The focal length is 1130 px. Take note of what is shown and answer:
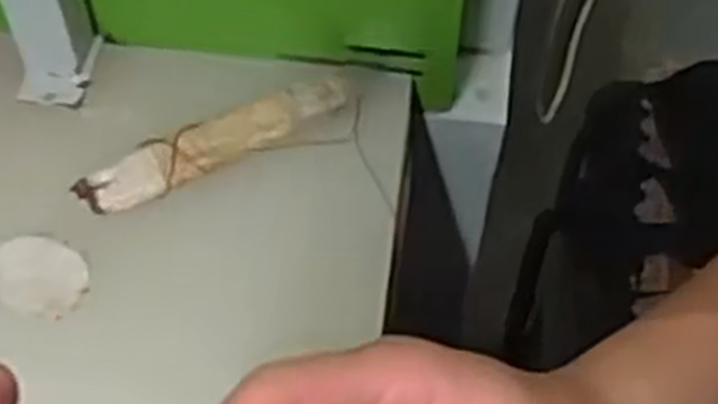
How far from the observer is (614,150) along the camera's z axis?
917mm

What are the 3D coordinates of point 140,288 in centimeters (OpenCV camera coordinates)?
(-10.5, 4.1, 54.6)

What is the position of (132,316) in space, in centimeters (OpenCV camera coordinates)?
(-10.8, 5.5, 54.4)

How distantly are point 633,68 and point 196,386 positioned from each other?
4.391ft

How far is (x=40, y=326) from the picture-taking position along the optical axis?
1.746ft

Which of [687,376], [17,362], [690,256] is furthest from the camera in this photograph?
[690,256]

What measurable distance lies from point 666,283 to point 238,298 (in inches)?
14.60

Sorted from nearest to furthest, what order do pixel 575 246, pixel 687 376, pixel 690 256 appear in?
1. pixel 687 376
2. pixel 690 256
3. pixel 575 246

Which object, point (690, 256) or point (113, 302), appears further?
point (690, 256)

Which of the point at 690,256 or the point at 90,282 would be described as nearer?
the point at 90,282

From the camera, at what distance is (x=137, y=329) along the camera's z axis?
0.544 m

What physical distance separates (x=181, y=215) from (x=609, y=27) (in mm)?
1287

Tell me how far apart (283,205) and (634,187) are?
389 millimetres

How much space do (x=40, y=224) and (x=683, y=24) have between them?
55.51 inches

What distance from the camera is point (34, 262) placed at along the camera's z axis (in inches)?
21.44

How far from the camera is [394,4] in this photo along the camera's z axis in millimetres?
579

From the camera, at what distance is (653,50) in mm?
1763

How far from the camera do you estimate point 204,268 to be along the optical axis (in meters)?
0.557

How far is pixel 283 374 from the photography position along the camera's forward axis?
1.019 feet

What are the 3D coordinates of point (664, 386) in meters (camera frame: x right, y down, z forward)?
(0.105, 0.063, 0.387)

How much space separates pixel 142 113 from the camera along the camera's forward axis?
61.2 cm

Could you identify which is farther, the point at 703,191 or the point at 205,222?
the point at 703,191

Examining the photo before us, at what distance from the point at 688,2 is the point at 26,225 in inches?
55.59
